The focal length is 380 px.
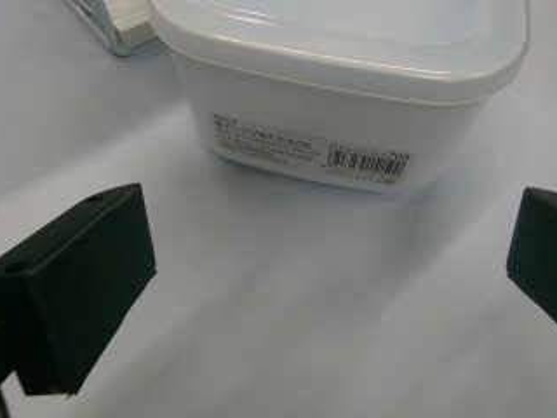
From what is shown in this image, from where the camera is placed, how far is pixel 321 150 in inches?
4.91

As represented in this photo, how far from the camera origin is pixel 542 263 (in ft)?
0.232

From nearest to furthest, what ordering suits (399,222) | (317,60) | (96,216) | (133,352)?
(96,216), (317,60), (133,352), (399,222)

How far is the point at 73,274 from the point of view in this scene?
2.64 inches

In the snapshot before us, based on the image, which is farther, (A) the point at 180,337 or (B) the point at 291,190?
(B) the point at 291,190

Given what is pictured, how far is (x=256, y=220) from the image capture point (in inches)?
5.58

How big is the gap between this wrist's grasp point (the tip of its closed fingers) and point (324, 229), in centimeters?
2.7

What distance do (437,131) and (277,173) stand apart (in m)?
0.060

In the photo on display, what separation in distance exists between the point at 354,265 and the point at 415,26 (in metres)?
0.140

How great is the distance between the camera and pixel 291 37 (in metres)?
0.099

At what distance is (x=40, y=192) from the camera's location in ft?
0.495

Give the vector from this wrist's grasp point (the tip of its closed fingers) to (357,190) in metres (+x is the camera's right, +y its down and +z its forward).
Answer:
(0.013, -0.014, 0.036)

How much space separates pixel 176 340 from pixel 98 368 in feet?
0.078

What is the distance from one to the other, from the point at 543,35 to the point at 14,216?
269mm

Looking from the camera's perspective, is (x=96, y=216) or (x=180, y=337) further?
(x=180, y=337)

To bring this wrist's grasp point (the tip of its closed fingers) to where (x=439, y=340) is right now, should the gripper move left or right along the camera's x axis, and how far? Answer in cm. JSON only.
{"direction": "right", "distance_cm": 3.3}

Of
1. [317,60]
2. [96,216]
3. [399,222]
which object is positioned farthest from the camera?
[399,222]

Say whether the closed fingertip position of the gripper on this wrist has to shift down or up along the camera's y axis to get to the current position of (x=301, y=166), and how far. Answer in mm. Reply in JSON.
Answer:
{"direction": "up", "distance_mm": 22}

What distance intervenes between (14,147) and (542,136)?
0.228m

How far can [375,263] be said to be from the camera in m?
0.131

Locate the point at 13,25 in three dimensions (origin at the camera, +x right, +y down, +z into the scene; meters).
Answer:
(-0.138, -0.096, 0.205)

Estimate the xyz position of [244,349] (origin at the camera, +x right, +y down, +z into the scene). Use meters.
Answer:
(-0.010, 0.043, 0.117)

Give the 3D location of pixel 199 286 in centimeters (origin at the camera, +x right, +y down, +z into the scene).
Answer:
(-2.6, 2.6, 12.9)

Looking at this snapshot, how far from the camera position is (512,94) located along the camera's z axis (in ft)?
0.573

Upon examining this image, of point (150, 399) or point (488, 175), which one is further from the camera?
point (488, 175)

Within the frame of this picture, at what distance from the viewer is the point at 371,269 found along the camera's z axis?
0.130m

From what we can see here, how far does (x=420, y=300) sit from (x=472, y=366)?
0.081ft
